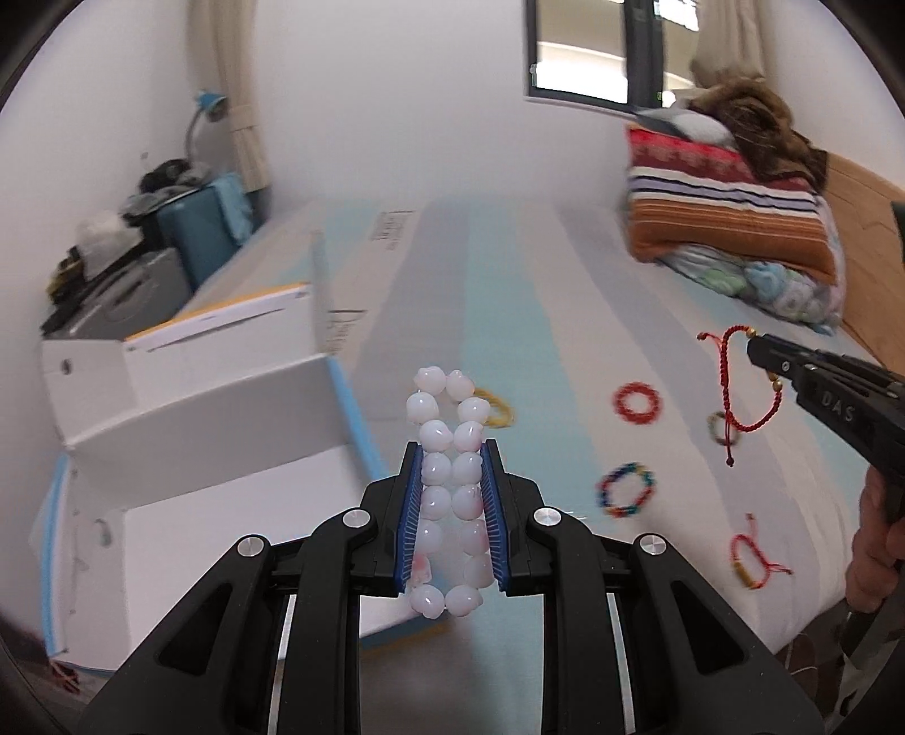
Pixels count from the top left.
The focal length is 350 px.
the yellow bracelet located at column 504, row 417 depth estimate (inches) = 15.8
